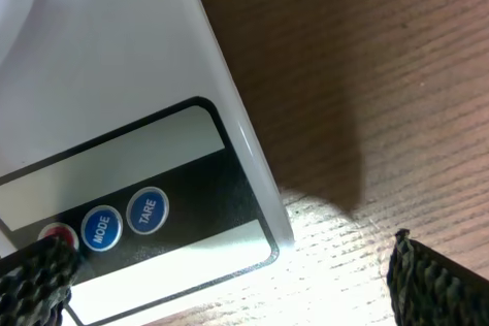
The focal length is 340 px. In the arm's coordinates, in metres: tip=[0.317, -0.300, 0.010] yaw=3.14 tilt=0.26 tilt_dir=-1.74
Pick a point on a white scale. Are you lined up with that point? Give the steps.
White scale: at (104, 121)
Where the gripper would land: (231, 255)
Gap right in the image ≈ -0.031 m
Gap up in the image ≈ 0.040 m
Image right, in the arm's axes = (cos(yaw), sin(yaw)) = (cos(3.14), sin(3.14)) = (-1.000, 0.002)
Image up, in the arm's axes = (-sin(yaw), cos(yaw)) = (-0.002, -1.000)
Move = gap right * image right + gap up * image up = -0.031 * (-1.000, 0.002) + 0.040 * (-0.002, -1.000) = (0.031, -0.040) m
Target = tip + move = (0.317, -0.300) + (0.031, -0.040) = (0.348, -0.340) m
Length of the move = sqrt(0.031^2 + (-0.040)^2) = 0.051 m
Lined up (within 0.02 m)? 0.051 >= 0.02, so no
